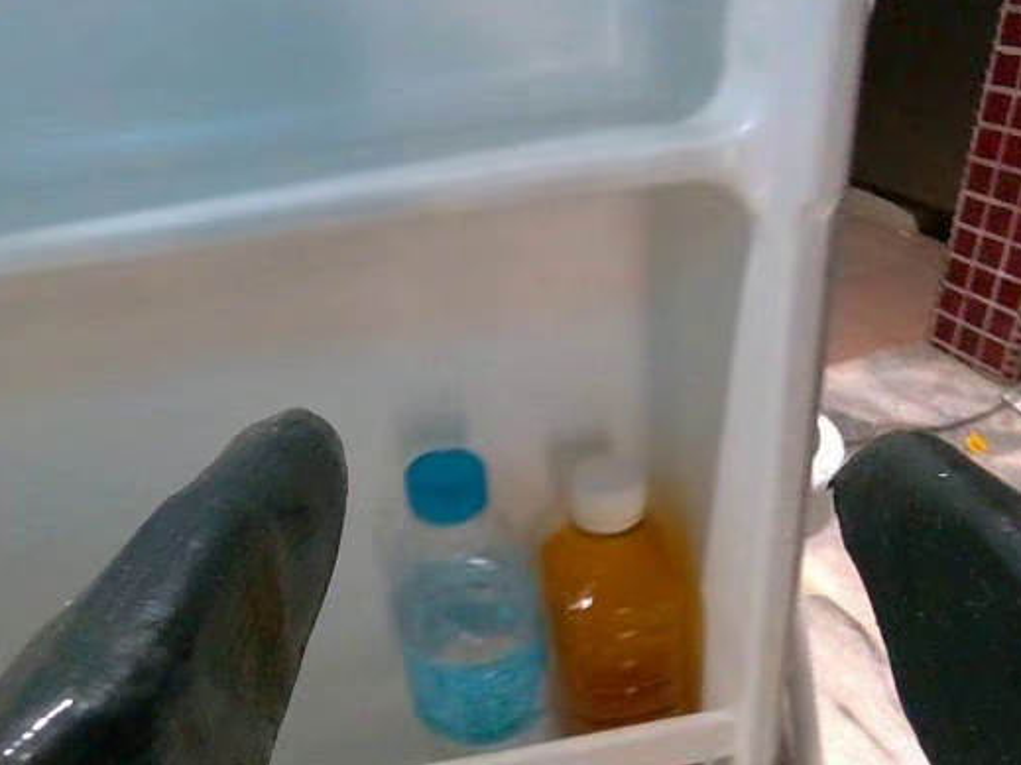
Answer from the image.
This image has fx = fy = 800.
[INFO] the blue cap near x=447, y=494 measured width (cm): 3.0
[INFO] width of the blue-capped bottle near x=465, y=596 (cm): 5.5
